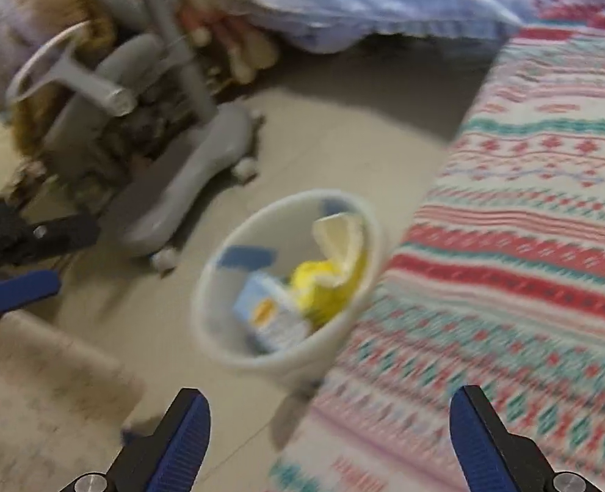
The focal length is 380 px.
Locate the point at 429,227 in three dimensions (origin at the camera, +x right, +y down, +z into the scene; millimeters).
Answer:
(93, -14, 302)

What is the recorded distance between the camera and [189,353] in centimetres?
85.6

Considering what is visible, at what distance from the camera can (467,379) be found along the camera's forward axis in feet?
0.68

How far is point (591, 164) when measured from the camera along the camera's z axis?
249mm

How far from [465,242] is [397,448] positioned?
143 mm

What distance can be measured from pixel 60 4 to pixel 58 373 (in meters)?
0.76

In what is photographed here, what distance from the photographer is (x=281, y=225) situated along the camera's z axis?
43.6 cm

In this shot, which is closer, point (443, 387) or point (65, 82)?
point (443, 387)

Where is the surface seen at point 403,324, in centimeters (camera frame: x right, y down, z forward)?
(6.4, 4.9, 25.8)

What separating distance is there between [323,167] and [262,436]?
669mm

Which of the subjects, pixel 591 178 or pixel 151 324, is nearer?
pixel 591 178

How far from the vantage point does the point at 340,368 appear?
26.4 centimetres

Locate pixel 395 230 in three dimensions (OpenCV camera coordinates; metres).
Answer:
(0.175, -0.029, 0.780)

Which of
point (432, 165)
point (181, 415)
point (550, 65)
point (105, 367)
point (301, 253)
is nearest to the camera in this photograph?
point (181, 415)

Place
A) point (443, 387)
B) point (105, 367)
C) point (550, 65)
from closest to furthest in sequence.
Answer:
point (443, 387)
point (550, 65)
point (105, 367)

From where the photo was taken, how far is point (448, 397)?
0.21 meters

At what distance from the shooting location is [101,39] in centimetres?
81.5

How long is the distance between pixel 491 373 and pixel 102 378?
23.87 inches

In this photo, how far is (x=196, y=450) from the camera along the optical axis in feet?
0.31

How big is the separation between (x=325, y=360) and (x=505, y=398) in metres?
0.14

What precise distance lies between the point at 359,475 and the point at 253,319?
0.22 metres

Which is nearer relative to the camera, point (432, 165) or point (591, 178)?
point (591, 178)

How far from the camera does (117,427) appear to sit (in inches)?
25.19
